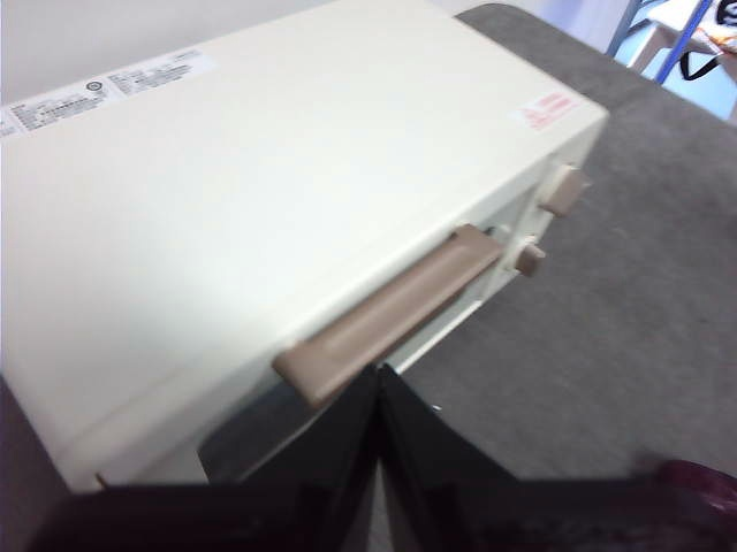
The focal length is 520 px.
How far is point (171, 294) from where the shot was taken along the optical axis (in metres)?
0.224

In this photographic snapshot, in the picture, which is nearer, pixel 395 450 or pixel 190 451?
pixel 395 450

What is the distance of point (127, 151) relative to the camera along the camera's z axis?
0.898ft

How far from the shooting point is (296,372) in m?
0.224

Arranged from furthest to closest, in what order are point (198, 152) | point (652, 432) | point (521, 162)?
point (652, 432), point (521, 162), point (198, 152)

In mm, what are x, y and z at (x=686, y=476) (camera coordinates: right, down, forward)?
(225, 146, 381)

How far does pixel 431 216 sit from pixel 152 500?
0.227 meters

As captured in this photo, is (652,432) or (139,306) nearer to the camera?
(139,306)

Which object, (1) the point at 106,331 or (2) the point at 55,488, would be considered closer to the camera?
(1) the point at 106,331

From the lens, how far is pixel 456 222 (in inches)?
10.98

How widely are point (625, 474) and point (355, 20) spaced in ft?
1.321

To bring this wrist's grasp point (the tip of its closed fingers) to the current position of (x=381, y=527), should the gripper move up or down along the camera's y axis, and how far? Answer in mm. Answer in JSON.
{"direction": "down", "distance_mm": 147}

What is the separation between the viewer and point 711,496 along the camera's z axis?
0.370m

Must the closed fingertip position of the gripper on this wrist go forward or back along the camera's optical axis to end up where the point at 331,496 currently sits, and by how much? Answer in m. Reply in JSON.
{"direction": "back", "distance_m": 0.049}

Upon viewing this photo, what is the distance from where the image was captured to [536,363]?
46.2 centimetres

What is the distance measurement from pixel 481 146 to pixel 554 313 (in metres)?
0.245

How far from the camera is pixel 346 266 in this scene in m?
0.244

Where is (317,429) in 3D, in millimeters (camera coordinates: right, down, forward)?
(-11, 28, 96)

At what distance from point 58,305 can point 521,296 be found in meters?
0.398

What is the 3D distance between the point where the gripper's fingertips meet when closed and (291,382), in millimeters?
110

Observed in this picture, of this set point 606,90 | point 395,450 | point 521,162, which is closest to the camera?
point 395,450

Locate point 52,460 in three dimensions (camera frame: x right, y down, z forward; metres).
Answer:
(-0.115, 0.065, 0.185)

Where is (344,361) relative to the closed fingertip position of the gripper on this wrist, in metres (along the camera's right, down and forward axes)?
(-0.015, 0.008, 0.105)

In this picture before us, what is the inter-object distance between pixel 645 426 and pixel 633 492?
1.448ft

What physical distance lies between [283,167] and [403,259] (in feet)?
0.275

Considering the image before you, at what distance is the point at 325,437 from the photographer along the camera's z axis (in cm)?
9.2

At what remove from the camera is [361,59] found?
35.2 cm
